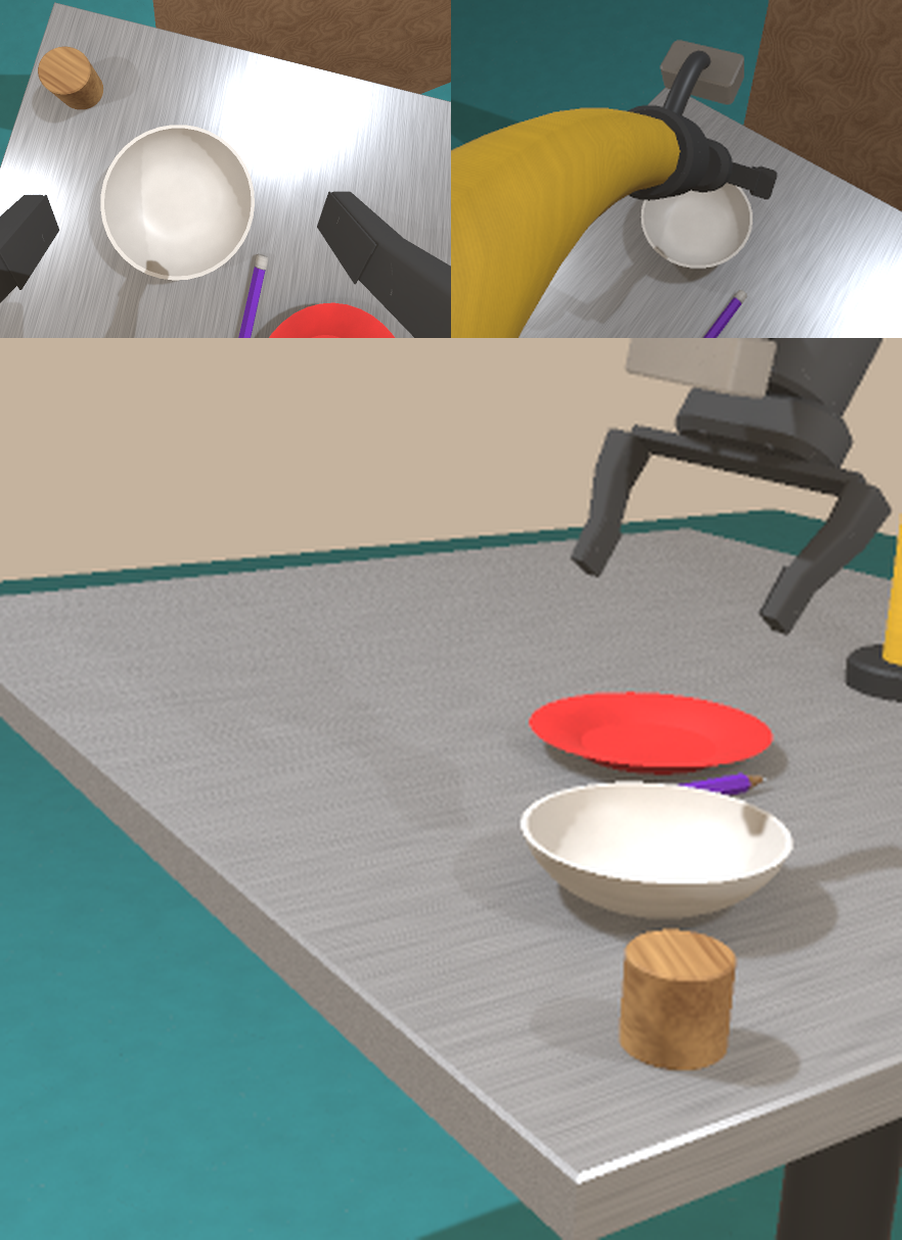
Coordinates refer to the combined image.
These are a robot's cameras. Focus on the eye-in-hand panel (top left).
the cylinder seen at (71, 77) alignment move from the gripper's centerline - Left: 9.6 centimeters, then up: 2.3 centimeters
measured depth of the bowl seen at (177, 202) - 22.5 centimeters
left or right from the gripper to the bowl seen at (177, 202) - Left
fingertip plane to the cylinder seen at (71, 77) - 14.0 centimeters
